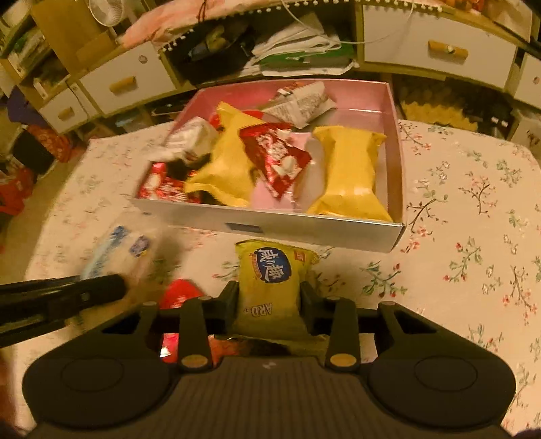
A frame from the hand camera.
depth to the yellow packet at column 270, row 283 ... 127 mm
viewer distance to the floral worktop at column 473, row 236 ... 176 mm
d_depth(the spot at pixel column 365, row 166, the spot at pixel column 141, row 403) ... 144 mm
farther item, the spot at pixel column 100, row 185 vs the spot at pixel column 199, row 72 ... the spot at pixel column 199, row 72
